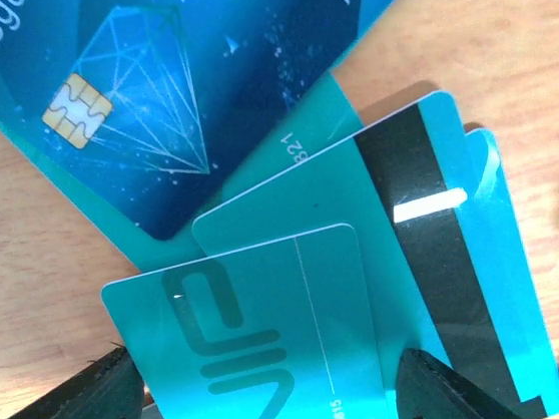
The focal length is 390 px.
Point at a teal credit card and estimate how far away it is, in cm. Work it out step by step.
Pixel: (251, 341)
Opposite edges: (153, 393), (375, 346)
Span in pixels = sqrt((375 - 153)**2 + (393 - 346)**2) = 227 px
Real span ~ 5.3 cm
Depth = focal length * real span / span in pixels = 390 * 5.3 / 227 = 9.1 cm
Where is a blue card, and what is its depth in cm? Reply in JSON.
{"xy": [146, 94], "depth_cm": 6.8}
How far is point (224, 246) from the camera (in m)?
0.08
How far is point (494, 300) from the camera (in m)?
0.09
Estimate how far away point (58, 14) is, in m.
0.06
